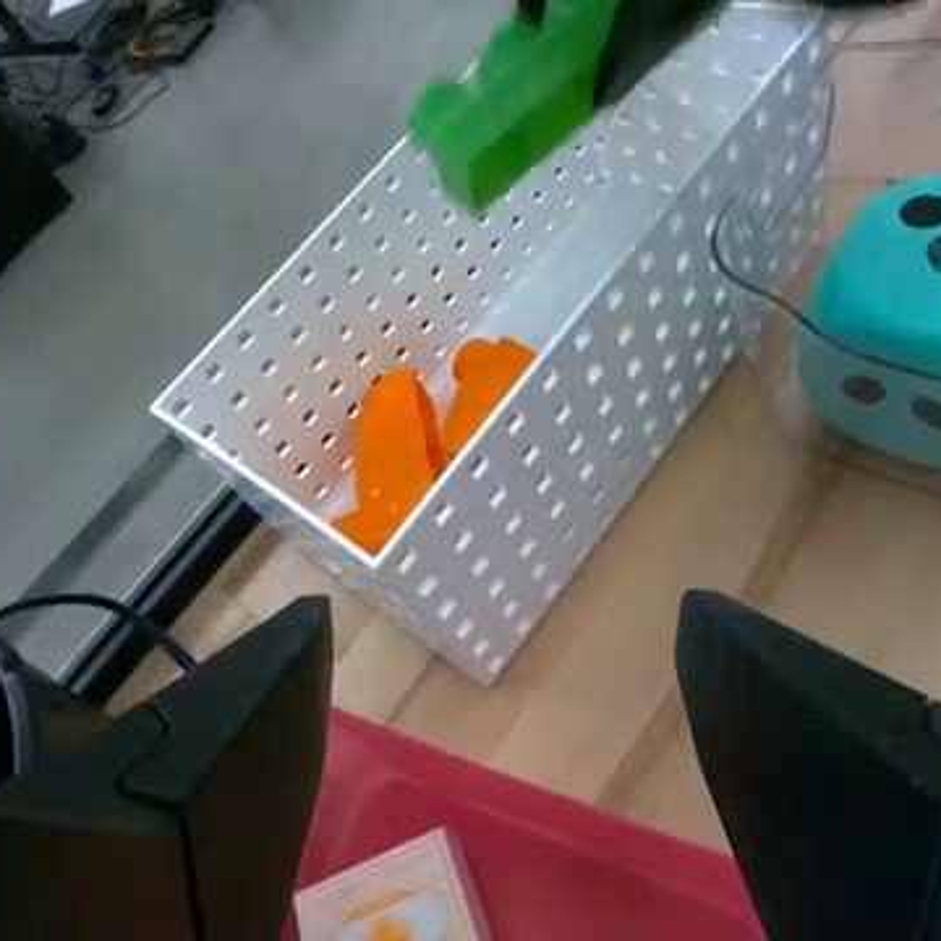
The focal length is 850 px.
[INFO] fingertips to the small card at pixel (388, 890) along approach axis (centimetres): 14.2
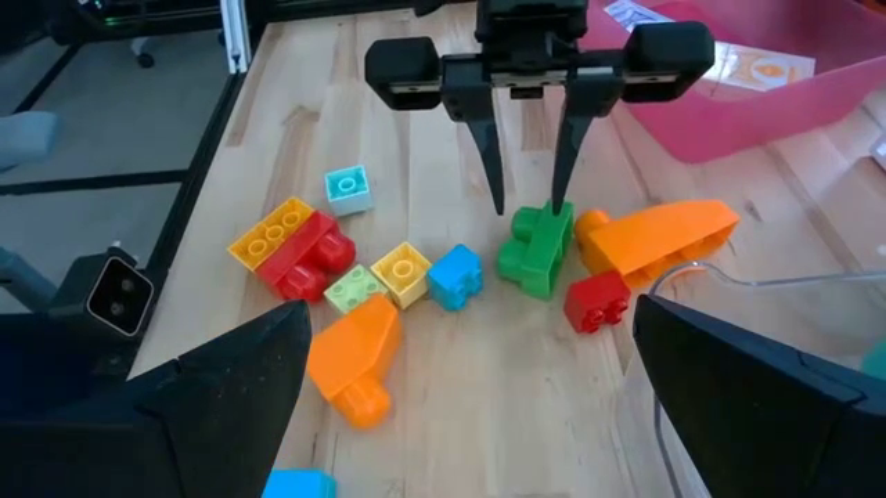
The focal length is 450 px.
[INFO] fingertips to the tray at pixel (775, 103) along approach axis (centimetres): 25.4
